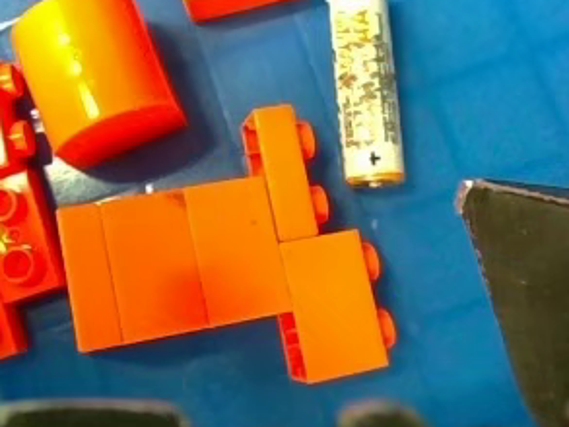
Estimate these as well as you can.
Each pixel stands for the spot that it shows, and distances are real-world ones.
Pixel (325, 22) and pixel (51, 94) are 6.4 centimetres apart.
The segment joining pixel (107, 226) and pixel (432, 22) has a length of 8.6 centimetres.
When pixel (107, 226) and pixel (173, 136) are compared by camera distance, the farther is pixel (173, 136).
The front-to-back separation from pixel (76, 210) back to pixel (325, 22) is 2.5 centimetres.
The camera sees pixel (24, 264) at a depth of 16.0 centimetres.
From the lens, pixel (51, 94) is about 14.8 centimetres away.
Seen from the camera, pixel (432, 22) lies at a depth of 17.6 centimetres.
